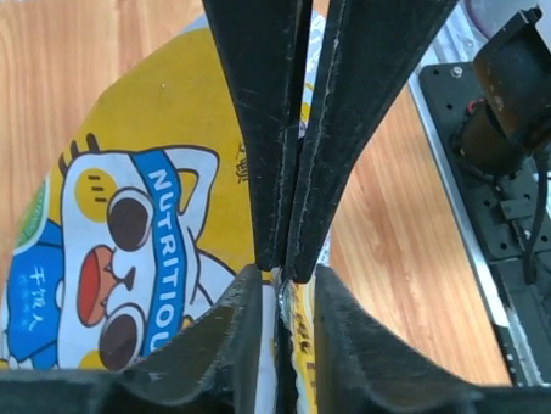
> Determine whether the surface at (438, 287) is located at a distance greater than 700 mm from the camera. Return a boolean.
False
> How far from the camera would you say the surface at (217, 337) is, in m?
Around 0.093 m.
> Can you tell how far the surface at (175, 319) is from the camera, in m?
0.191 m from the camera.
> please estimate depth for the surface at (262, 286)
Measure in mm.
Roughly 127 mm from the viewpoint.
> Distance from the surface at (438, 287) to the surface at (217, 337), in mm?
They're about 363 mm apart.
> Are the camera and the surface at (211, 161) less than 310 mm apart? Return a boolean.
True
